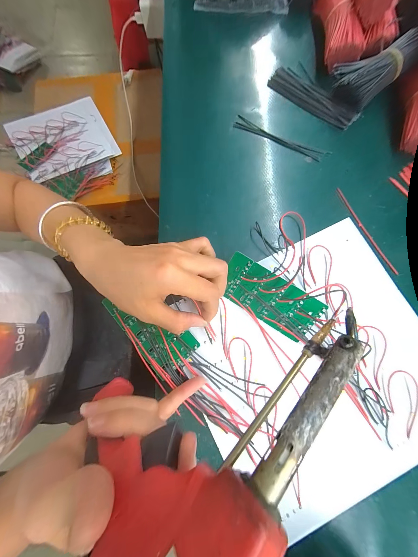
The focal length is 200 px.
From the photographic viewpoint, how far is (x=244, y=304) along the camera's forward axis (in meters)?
0.205

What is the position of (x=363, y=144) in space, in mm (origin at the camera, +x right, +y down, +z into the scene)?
(192, -167, 244)

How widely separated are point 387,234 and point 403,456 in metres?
0.217

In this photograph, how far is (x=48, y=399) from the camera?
0.761 feet

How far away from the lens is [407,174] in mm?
235

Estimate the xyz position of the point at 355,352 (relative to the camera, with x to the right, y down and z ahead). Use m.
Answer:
(0.078, 0.039, 0.106)

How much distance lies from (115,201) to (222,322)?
52.0 centimetres

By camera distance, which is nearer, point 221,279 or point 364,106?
point 221,279

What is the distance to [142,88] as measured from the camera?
60.3 cm

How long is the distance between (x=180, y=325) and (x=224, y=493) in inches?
4.12

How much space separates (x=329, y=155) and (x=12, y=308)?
0.378 meters

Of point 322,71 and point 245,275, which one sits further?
point 322,71

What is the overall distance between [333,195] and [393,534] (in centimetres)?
32.5

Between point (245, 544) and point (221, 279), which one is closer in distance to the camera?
point (245, 544)

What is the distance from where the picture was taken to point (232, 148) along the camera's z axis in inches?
9.48

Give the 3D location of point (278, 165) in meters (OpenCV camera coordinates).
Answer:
(0.084, -0.135, 0.236)

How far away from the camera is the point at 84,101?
61.2 centimetres

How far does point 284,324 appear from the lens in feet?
0.654

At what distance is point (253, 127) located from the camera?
244 millimetres

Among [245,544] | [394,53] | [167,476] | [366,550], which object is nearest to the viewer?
[245,544]

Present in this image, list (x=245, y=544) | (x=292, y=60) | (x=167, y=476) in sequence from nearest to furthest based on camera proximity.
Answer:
(x=245, y=544) → (x=167, y=476) → (x=292, y=60)

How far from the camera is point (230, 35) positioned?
279 mm

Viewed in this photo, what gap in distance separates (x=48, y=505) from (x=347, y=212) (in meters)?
0.331
